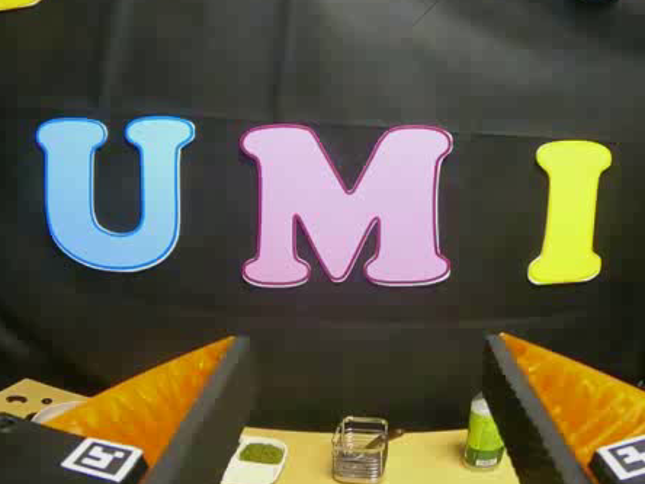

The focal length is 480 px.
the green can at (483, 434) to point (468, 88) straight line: 0.650 m
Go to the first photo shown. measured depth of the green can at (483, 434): 0.610 m
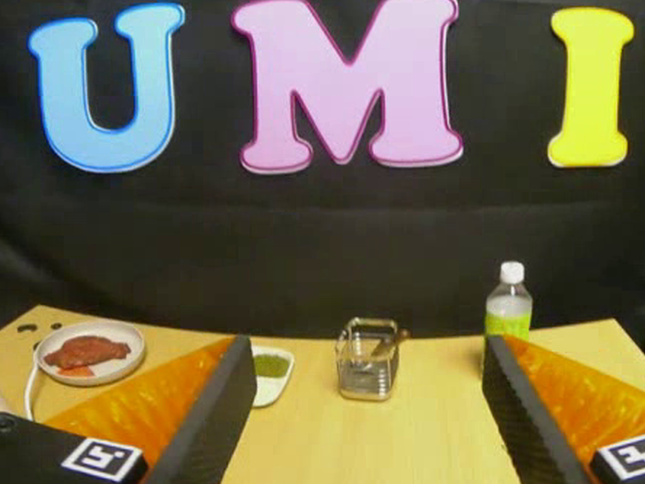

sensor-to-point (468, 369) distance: 0.663 m
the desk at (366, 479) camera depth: 0.486 m
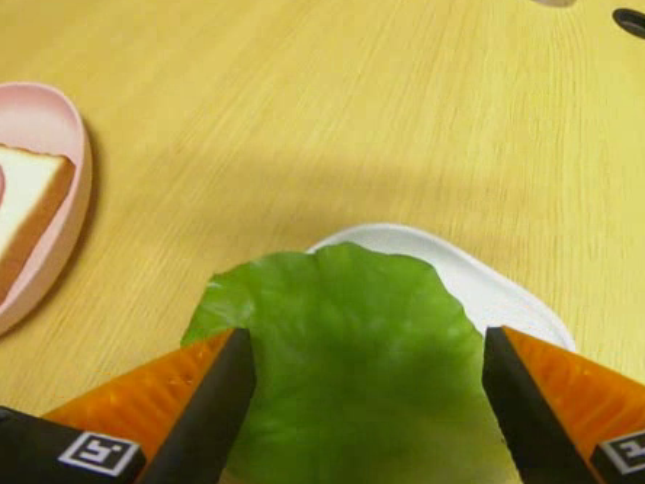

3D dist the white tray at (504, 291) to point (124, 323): 0.187 m
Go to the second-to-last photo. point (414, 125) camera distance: 0.707 m
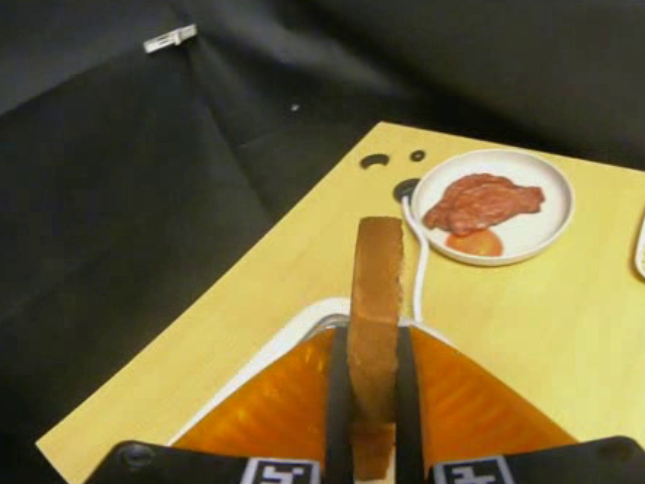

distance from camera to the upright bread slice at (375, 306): 0.137 m
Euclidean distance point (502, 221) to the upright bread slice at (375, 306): 0.445 m
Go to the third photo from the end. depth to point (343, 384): 0.632 m
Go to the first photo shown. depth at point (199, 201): 0.806 m
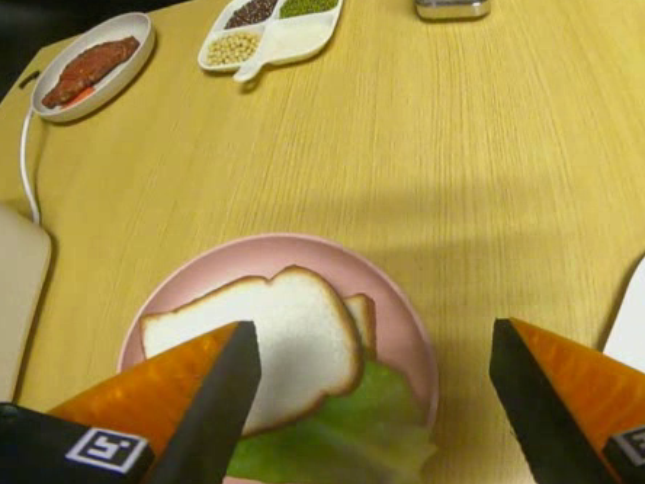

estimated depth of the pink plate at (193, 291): 0.313 m
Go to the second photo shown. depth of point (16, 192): 0.844 m
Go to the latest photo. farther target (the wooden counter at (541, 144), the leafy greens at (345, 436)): The wooden counter
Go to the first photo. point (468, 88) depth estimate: 0.761 m
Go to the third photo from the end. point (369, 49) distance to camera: 0.317 m
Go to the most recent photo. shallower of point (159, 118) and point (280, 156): Point (280, 156)
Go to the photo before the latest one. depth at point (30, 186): 0.671 m
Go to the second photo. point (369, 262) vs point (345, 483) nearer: Point (345, 483)
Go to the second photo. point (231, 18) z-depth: 0.675 m
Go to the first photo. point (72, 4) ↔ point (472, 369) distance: 1.137 m
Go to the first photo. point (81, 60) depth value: 0.784 m
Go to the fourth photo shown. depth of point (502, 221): 0.534 m
